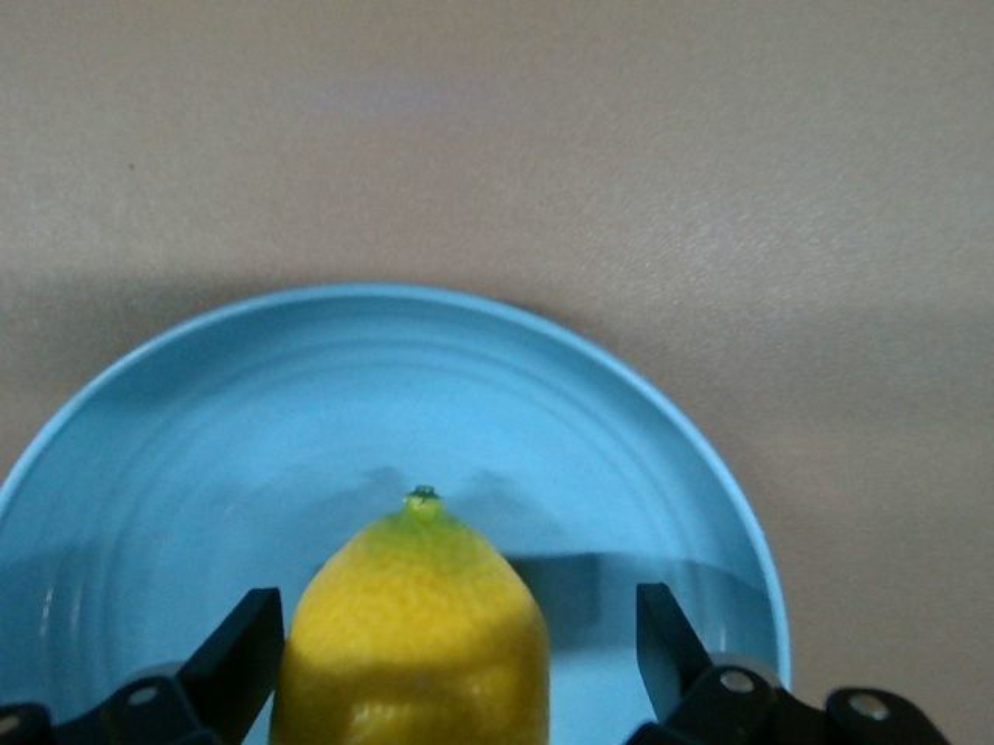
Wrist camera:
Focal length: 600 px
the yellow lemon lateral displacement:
left 0.006 m
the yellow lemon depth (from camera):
0.109 m
